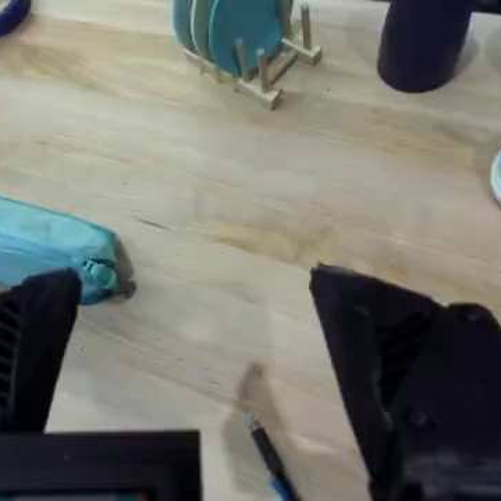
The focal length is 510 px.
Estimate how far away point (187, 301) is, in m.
0.475
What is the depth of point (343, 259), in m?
0.456
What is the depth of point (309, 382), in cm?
42.5
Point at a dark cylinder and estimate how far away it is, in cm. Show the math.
Location: (425, 41)
Endpoints: (383, 29), (460, 52)
Span in pixels = √((460 − 383)² + (52 − 29)²) = 80 px
True span ≈ 7.3 cm
Depth = focal length × true span / span in pixels = 510 × 7.3 / 80 = 46.5 cm
